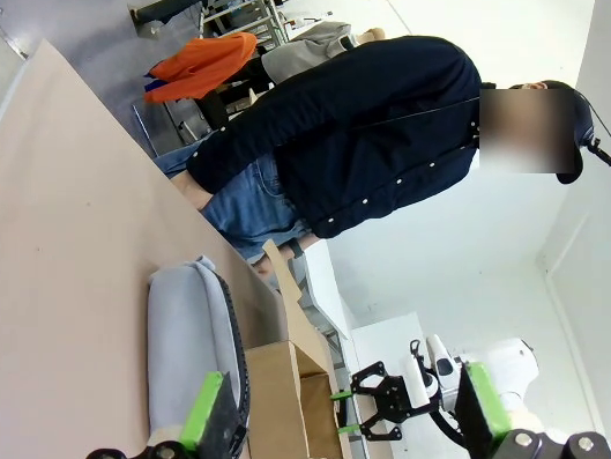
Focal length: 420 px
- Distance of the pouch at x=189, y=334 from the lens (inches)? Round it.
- 16 inches or so.
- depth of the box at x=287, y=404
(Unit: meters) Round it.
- 0.56 meters, roughly.
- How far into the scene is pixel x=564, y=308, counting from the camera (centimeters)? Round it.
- Maybe 306 centimeters.
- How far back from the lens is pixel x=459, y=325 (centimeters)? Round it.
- Somewhere near 338 centimeters.
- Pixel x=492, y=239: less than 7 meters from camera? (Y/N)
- Y
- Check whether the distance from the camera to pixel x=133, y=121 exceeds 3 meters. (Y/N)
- N
